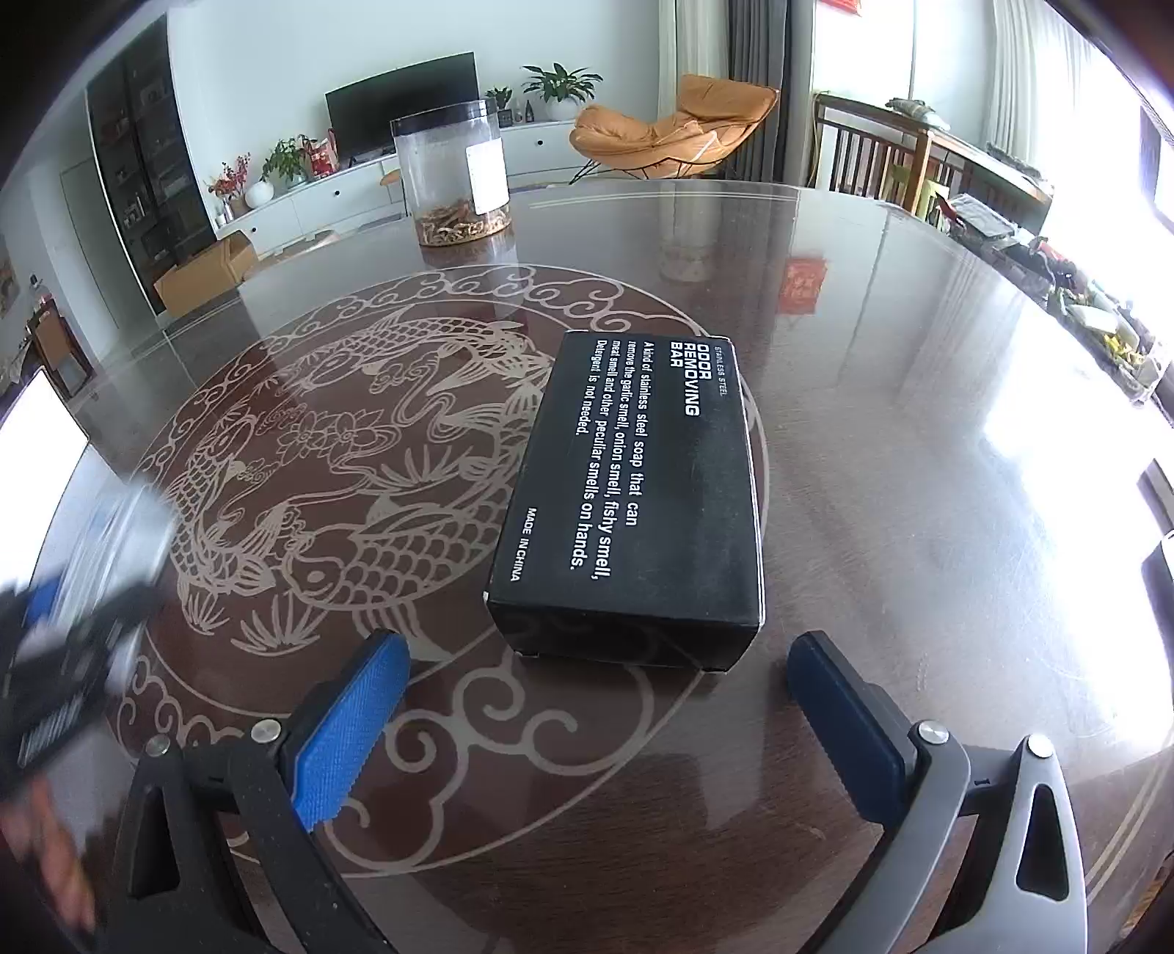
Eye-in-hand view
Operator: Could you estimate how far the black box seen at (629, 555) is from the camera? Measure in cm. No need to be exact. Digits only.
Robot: 9
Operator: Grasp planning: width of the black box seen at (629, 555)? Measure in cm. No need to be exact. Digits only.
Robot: 6
